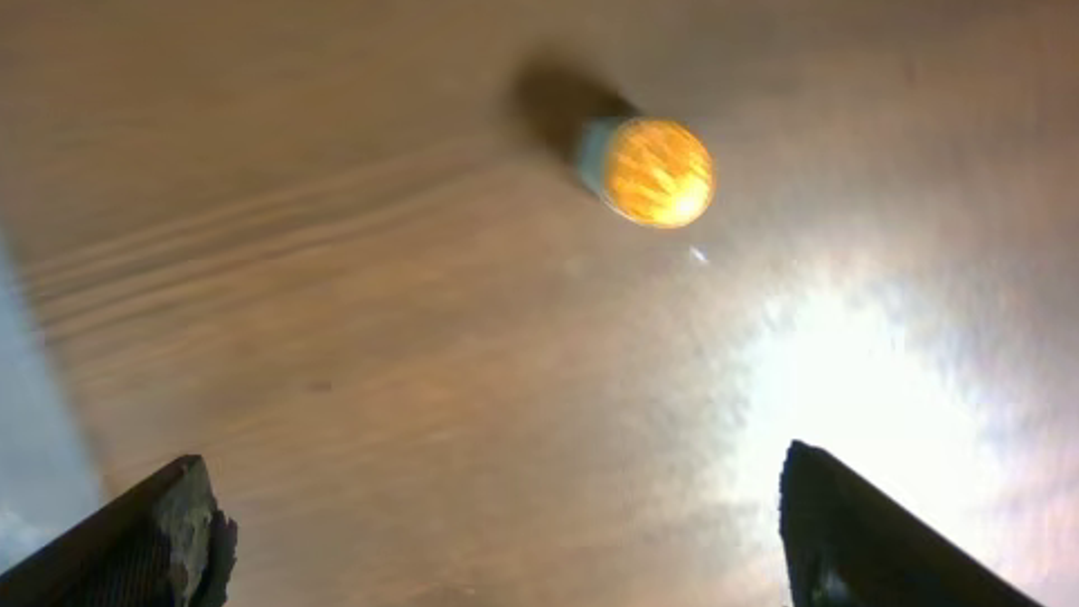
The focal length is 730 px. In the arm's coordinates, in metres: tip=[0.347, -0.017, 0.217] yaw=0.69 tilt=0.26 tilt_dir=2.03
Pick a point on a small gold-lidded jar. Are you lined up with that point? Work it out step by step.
Small gold-lidded jar: at (645, 162)
Where the gripper would land: (440, 216)
Error right in the image ~ 0.075 m
Error up in the image ~ 0.028 m
Image right, in the arm's axes = (cos(yaw), sin(yaw)) = (cos(0.69), sin(0.69)) = (0.771, 0.637)
Image up, in the arm's axes = (-sin(yaw), cos(yaw)) = (-0.637, 0.771)
Move = error right * image right + error up * image up = 0.075 * (0.771, 0.637) + 0.028 * (-0.637, 0.771) = (0.040, 0.069) m
Target = tip + move = (0.347, -0.017) + (0.040, 0.069) = (0.387, 0.052) m
Distance to move = sqrt(0.040**2 + 0.069**2) = 0.080 m
Lined up (within 0.02 m)? 0.080 >= 0.02, so no
